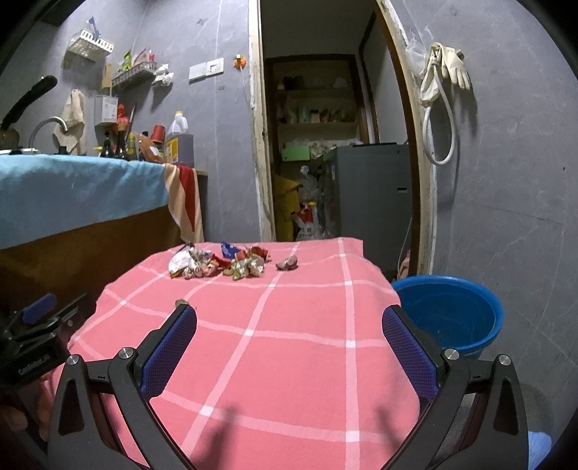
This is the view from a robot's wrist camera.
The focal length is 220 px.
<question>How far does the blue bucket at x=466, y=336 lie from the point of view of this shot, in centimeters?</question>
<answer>It's roughly 34.8 cm from the lens.</answer>
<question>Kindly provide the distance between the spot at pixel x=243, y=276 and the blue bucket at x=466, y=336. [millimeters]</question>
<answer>That's roughly 511 mm.</answer>
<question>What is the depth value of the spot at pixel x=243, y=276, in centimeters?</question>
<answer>Its depth is about 35.6 cm.</answer>
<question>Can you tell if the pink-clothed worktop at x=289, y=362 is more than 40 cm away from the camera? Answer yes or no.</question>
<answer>No.</answer>
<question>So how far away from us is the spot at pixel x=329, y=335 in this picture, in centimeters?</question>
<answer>Roughly 20.9 cm from the viewpoint.</answer>
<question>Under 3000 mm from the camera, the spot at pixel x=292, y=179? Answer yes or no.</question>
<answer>Yes.</answer>
